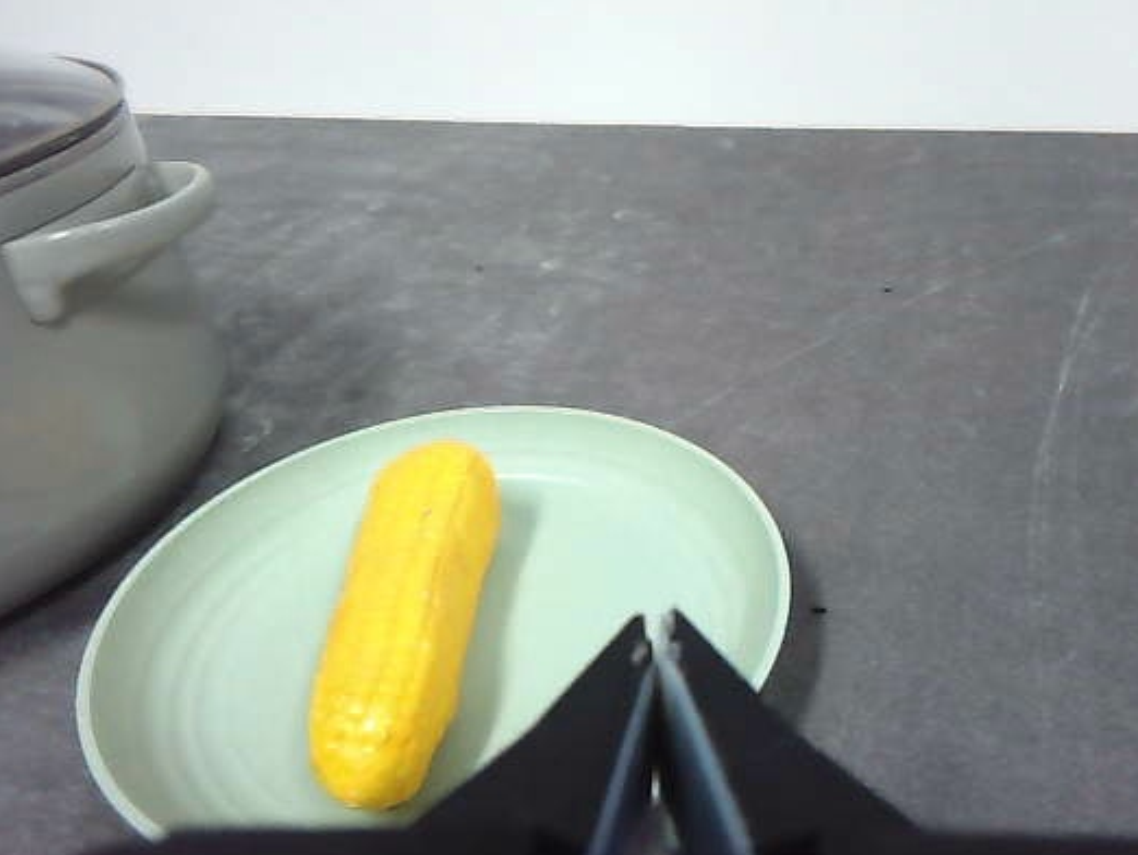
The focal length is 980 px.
**Question:** what depth is the corn at
1: 112 mm
2: 179 mm
3: 286 mm
4: 70 mm
**Answer:** 3

**Question:** Looking at the picture, what's the actual width of the corn?
1: 36 mm
2: 23 mm
**Answer:** 1

**Question:** The plate — depth?
1: 610 mm
2: 1093 mm
3: 341 mm
4: 1957 mm
**Answer:** 3

